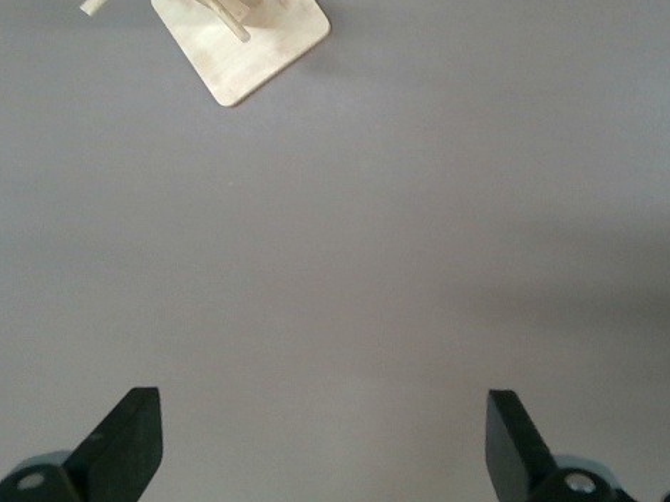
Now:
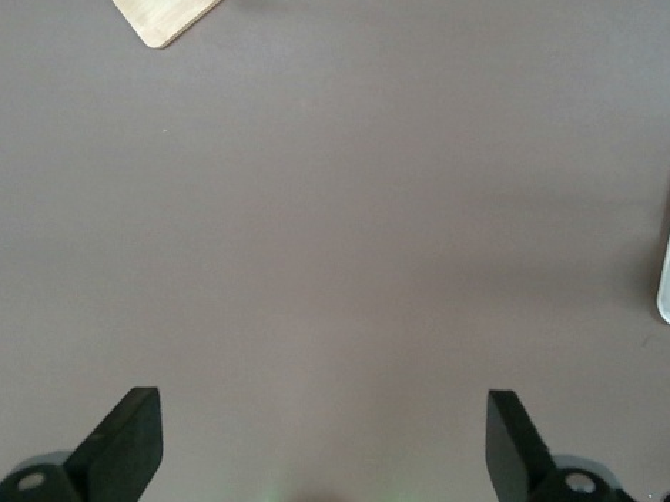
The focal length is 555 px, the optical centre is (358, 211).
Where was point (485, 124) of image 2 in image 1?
[546, 191]
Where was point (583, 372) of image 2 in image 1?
[642, 451]
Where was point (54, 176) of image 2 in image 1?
[125, 222]
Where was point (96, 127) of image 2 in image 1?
[166, 178]
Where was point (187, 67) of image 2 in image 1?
[255, 125]
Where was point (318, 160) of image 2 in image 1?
[377, 219]
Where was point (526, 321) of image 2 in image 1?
[582, 393]
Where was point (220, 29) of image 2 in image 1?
[288, 90]
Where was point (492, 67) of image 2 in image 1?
[555, 135]
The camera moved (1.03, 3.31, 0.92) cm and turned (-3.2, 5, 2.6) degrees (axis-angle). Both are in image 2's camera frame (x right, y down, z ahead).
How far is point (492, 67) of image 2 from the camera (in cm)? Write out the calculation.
Match in image 1: (555, 135)
Lens distortion: small
With the camera's turn undone = (555, 135) rotated by (3.2, -5, -2.6) degrees = (499, 98)
Parallax in y = 98 − 67 = 31 px
Pixels from centre = 98 − 211 = -113 px
Depth = (focal length × move down − pixels from centre × move ahead) / parallax = (555 × 3.31 − (-113) × 0.92) / 31 = (1837.05 − (-103.96)) / 31 = 1941.01 / 31 = 62.6 cm
